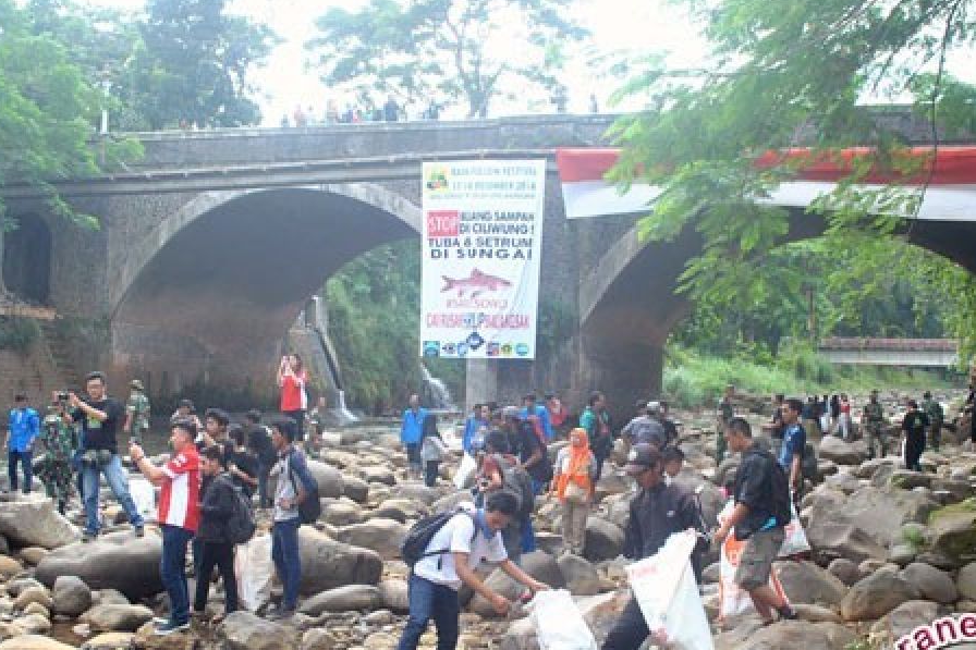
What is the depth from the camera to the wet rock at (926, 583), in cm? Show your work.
Opposite edges: (902, 575), (957, 588)
True size across the line of sight ~ 37.7 cm
Size in pixels = sqrt((957 - 902)**2 + (588 - 575)**2) = 57 px
Focal length ~ 1080 px
Depth = focal length * true size / size in pixels = 1080 * 37.7 / 57 = 714.3 cm
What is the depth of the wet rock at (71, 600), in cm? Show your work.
Opposite edges: (71, 575), (71, 619)
True size across the line of sight ~ 31.2 cm
Size in pixels = 619 - 575 = 44 px
Depth = focal length * true size / size in pixels = 1080 * 31.2 / 44 = 765.8 cm
